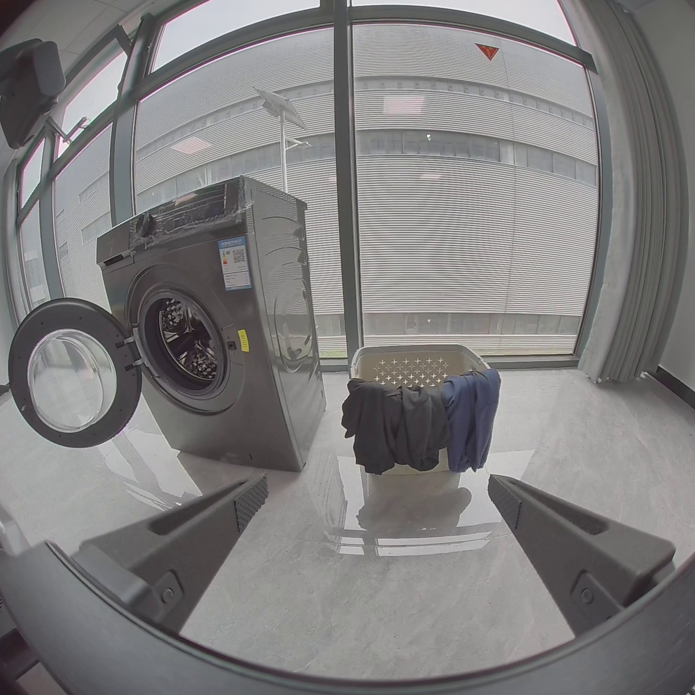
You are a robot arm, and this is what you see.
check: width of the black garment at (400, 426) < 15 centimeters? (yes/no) no
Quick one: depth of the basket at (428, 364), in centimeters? 81.2 centimeters
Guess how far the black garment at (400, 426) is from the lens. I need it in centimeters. 56.2 centimeters
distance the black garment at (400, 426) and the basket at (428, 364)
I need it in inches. 12.3 inches
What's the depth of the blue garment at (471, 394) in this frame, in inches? 21.6 inches
